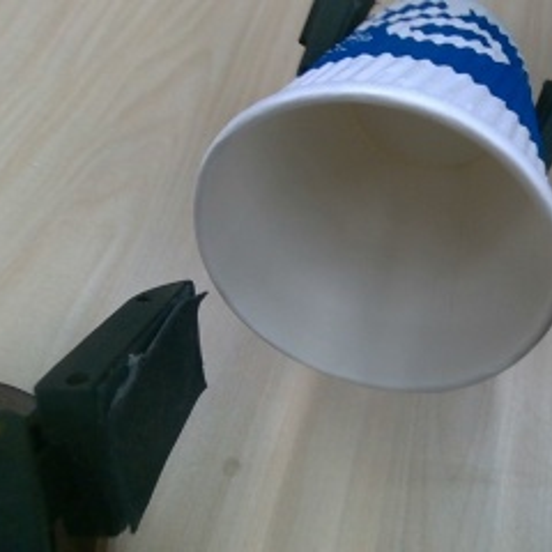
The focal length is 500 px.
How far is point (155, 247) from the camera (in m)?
0.215
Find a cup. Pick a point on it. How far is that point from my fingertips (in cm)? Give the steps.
Where the fingertips would meet: pixel (383, 309), depth ≈ 11.4 cm
Cup: pixel (382, 226), depth ≈ 14.4 cm
Ahead = object depth − fingertip depth = 14.4 − 11.4 = 3.0 cm
Right of the fingertips ≈ 0.3 cm
Down from the fingertips ≈ -2.2 cm
Distance = √(ahead² + right² + down²) = √(3.0² + 0.3² + (-2.2)²) = 3.7 cm
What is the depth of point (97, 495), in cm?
7.0
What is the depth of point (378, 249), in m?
0.140
